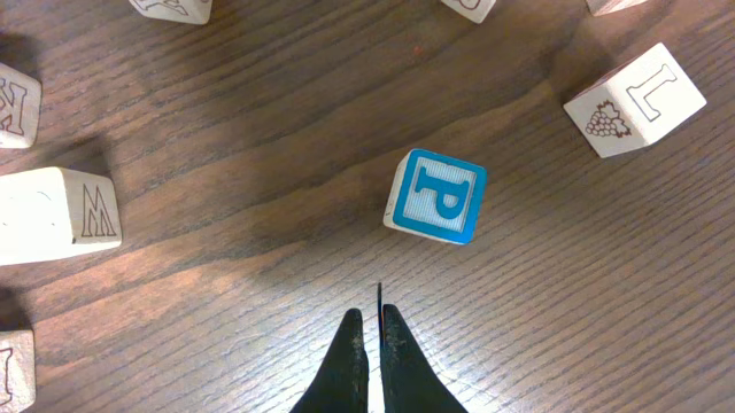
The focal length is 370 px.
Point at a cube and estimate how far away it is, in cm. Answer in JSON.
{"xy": [434, 200], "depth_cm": 13.5}
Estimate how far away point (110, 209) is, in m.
0.15
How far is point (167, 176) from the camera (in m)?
0.16
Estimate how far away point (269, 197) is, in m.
0.16
